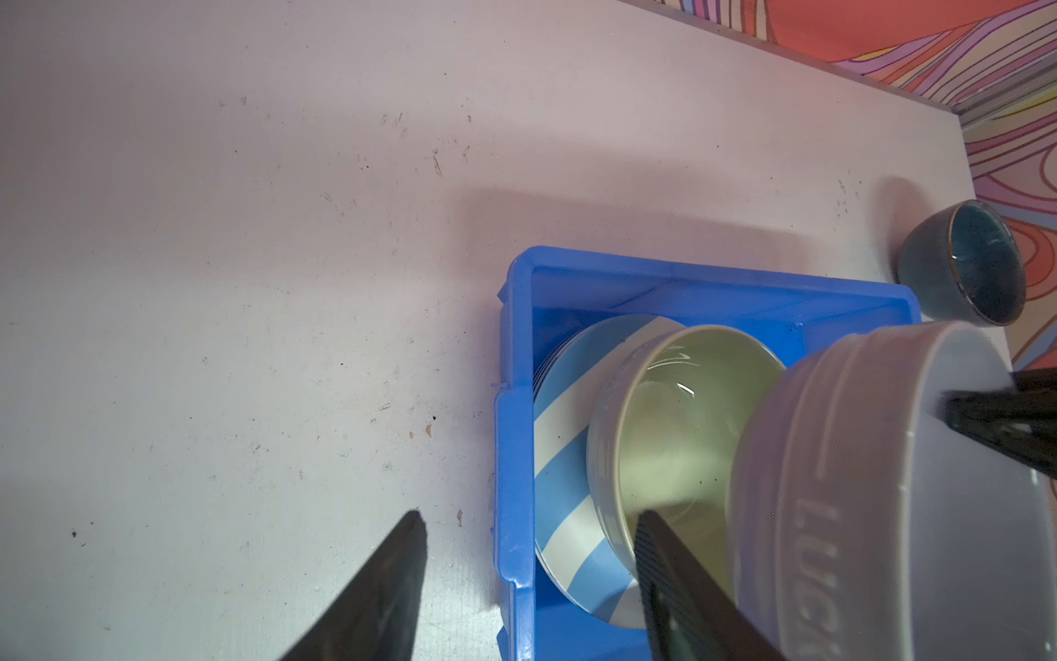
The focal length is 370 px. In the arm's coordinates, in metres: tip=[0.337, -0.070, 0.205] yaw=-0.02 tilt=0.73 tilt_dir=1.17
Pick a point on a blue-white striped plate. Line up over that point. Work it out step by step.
Blue-white striped plate: pixel (589, 574)
Spot straight below the gripper: (446, 452)
Offset right in the picture: about 0.088 m
Offset up in the picture: about -0.069 m
Picture right, in the arm's axes = (cos(yaw), sin(yaw)) = (cos(-0.02), sin(-0.02)) = (1.000, -0.020)
Picture up, in the arm's axes = (-sin(yaw), cos(yaw)) = (0.020, 1.000)
Move = offset right * picture right + offset up * picture up = 0.088 * (1.000, -0.020) + (-0.069) * (0.020, 1.000) = (0.087, -0.071) m
Goal = tip + move = (0.337, -0.070) + (0.087, -0.071) = (0.424, -0.141) m
Length of the move = sqrt(0.087^2 + (-0.071)^2) = 0.112 m
Already lined up (within 0.02 m)? 0.112 >= 0.02, so no
